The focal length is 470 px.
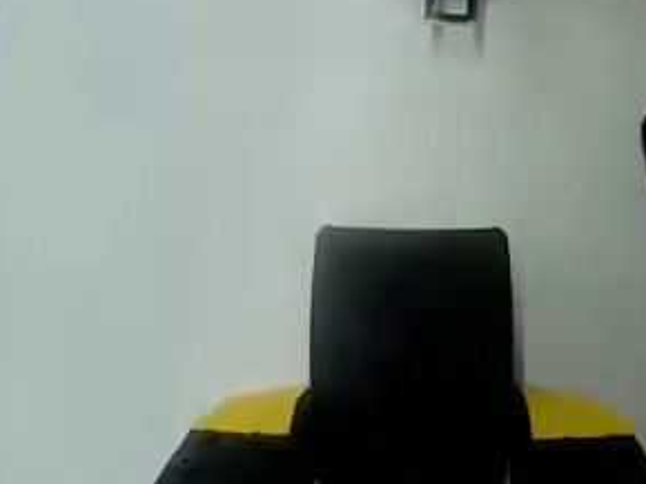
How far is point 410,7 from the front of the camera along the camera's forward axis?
7.29 inches

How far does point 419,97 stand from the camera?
0.167 metres

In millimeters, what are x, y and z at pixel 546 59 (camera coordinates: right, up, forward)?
(90, 73, 164)

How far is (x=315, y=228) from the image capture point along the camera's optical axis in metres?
0.156

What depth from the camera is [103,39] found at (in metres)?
0.213

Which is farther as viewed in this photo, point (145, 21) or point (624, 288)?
point (145, 21)

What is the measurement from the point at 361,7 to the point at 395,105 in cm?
5.8

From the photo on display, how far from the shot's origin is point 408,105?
0.167 meters

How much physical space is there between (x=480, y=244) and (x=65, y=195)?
165mm

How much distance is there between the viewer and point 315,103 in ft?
0.571

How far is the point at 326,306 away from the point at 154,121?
4.75 inches

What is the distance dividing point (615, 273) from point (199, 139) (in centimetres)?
15.8

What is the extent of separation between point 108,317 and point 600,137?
19.1 cm

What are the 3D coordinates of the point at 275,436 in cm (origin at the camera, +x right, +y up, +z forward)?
(-1.1, -4.1, 9.4)

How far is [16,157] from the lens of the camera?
7.69 inches

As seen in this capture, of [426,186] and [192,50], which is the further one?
[192,50]

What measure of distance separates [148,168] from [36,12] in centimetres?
17.7

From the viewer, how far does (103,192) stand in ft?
0.581

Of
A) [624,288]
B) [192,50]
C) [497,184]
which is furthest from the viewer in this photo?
[192,50]

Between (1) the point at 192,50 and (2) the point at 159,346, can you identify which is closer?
(2) the point at 159,346

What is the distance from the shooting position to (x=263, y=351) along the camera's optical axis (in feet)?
0.476

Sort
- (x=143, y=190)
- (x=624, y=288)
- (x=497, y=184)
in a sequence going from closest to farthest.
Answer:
(x=624, y=288) < (x=497, y=184) < (x=143, y=190)

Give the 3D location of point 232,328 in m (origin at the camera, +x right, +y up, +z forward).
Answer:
(-0.029, -0.028, 0.149)
